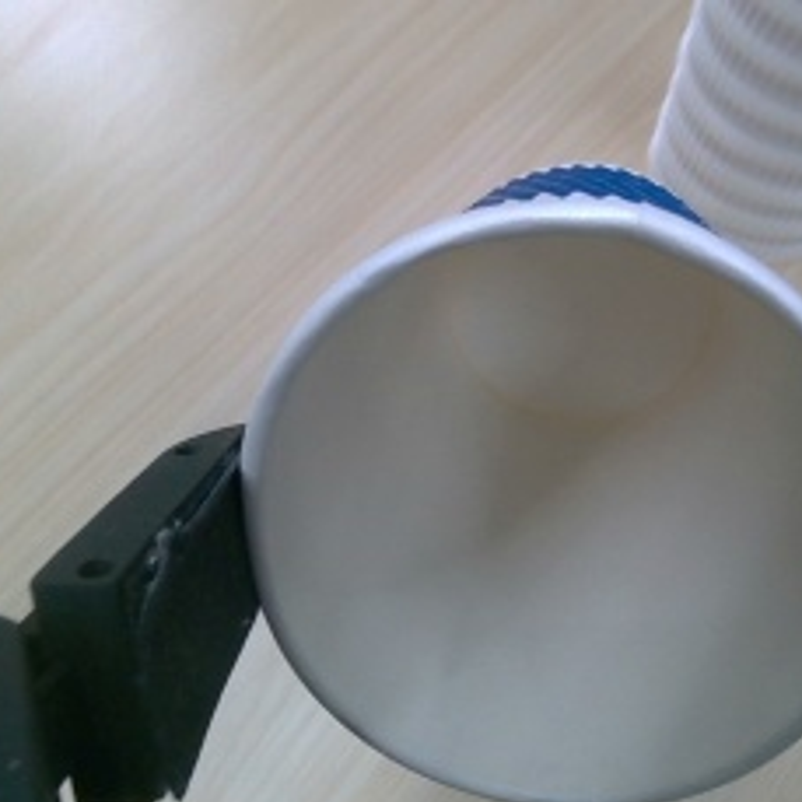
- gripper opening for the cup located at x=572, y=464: 68 mm
